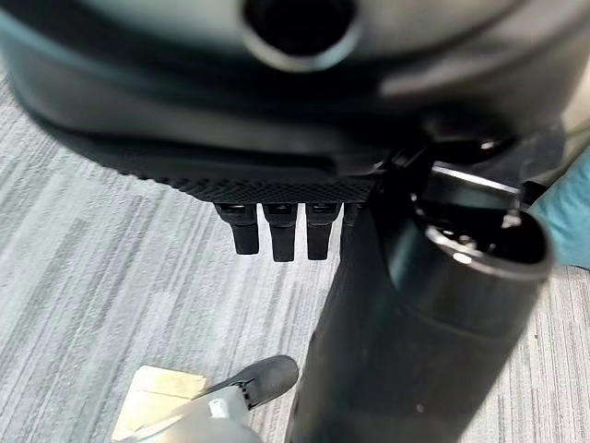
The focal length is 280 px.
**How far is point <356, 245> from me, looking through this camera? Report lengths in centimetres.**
7.0 cm

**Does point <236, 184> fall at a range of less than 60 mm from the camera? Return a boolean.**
False

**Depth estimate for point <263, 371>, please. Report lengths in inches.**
18.6 in

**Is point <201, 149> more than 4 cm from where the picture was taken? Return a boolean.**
True

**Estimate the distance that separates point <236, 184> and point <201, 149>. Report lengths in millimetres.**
18 mm

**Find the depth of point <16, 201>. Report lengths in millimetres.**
571 mm

